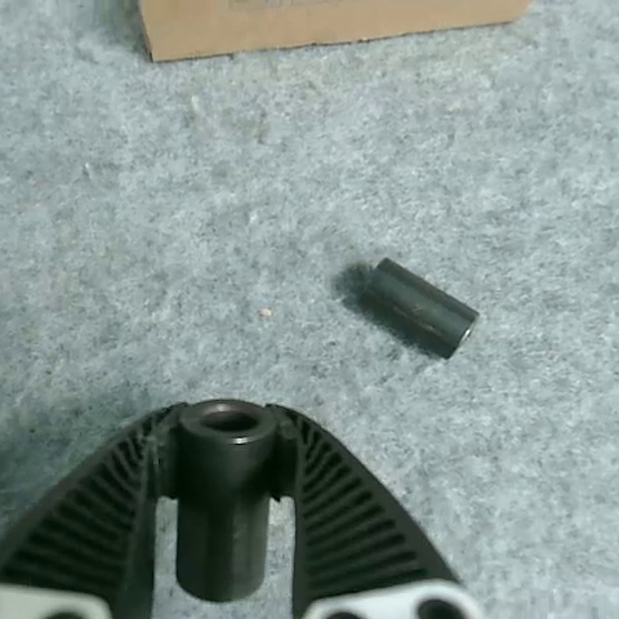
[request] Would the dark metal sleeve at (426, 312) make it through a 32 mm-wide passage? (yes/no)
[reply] Yes
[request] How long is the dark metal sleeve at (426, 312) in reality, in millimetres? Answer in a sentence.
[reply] Along its longest axis, the dark metal sleeve at (426, 312) measures 33 mm.
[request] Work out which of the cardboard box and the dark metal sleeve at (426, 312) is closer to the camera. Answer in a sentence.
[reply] When the cardboard box and the dark metal sleeve at (426, 312) are compared by distance to the camera, the closer is the dark metal sleeve.
